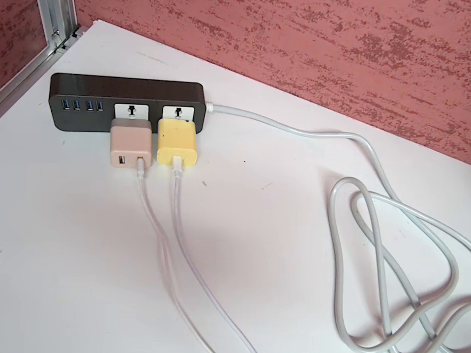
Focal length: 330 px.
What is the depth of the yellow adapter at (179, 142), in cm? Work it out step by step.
True span ≈ 4.0 cm
Edge pixels: (158, 141), (196, 143)
Span in pixels = √((196 - 158)² + (143 - 141)²) = 38 px
Depth = focal length × true span / span in pixels = 330 × 4.0 / 38 = 34.7 cm
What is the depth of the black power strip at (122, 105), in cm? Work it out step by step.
True span ≈ 15.8 cm
Edge pixels: (48, 100), (205, 112)
Span in pixels = √((205 - 48)² + (112 - 100)²) = 157 px
Depth = focal length × true span / span in pixels = 330 × 15.8 / 157 = 33.2 cm
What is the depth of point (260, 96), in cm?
47.9
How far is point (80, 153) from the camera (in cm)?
35.4
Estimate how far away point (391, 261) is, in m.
0.369
